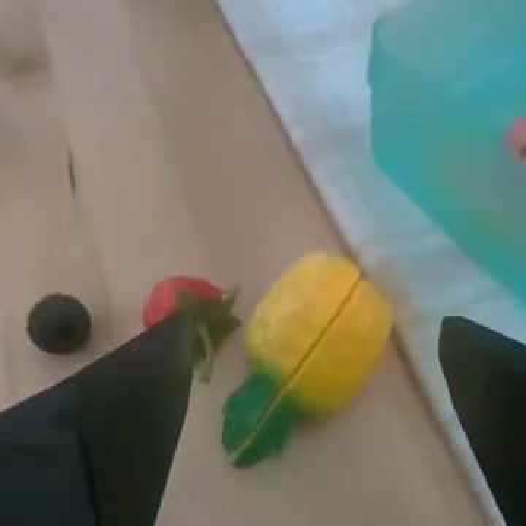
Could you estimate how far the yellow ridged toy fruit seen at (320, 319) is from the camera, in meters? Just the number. 0.158
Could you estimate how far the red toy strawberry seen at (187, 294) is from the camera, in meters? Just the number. 0.182
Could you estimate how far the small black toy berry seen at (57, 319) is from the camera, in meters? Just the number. 0.184
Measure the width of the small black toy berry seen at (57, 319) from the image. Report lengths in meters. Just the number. 0.024
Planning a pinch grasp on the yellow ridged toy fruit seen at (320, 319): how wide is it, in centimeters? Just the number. 4.4
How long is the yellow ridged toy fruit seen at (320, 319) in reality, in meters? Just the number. 0.079
